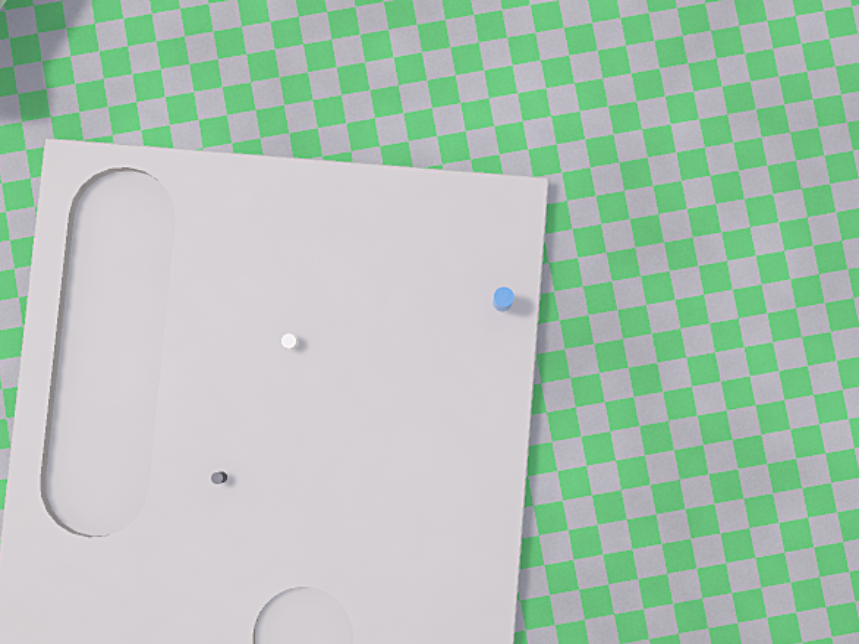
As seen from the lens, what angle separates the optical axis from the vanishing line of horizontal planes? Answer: 84 deg
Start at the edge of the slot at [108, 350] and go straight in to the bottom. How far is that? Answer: 0.5cm
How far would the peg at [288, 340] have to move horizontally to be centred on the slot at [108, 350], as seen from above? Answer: 6.8cm
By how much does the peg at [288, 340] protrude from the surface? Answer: 0.7cm
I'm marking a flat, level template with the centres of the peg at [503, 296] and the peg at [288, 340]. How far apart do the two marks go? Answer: 7.9cm
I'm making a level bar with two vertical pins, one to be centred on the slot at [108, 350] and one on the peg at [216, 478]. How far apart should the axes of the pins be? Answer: 6.3cm
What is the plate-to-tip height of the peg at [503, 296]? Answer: 1.6cm
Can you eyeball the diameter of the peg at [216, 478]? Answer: 0.4cm
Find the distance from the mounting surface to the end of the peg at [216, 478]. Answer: 0.8cm
